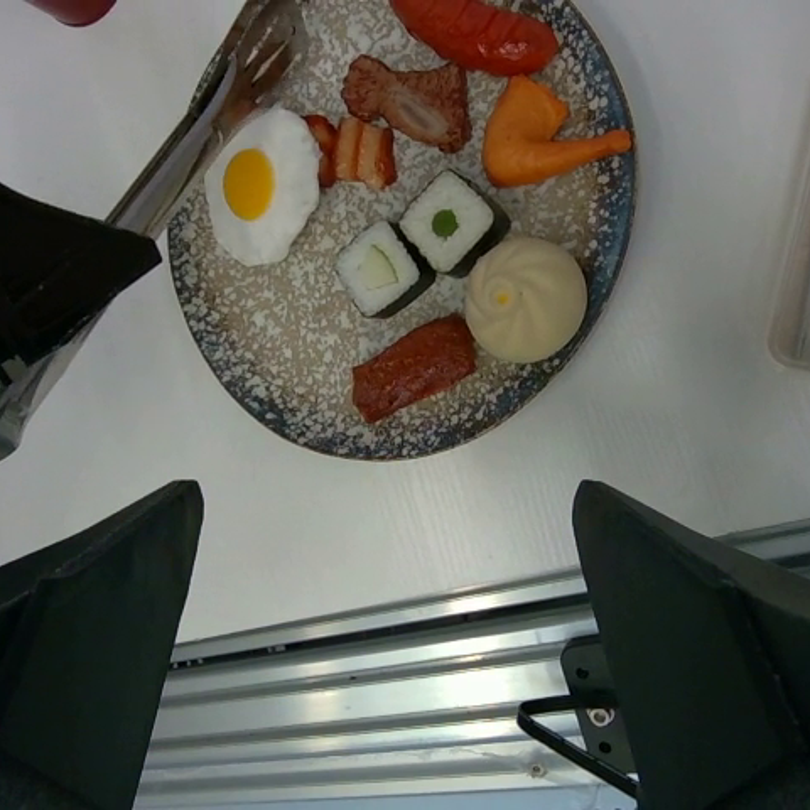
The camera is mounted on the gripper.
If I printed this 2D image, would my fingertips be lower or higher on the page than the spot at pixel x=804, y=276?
lower

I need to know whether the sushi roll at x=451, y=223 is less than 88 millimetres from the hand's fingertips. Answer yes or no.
no

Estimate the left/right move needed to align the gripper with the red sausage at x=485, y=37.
right 46 millimetres

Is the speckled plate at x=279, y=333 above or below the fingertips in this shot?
above

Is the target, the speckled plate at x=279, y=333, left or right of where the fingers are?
left

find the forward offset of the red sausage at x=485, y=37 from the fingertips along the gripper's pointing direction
252 millimetres

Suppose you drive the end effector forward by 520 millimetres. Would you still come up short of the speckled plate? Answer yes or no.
no

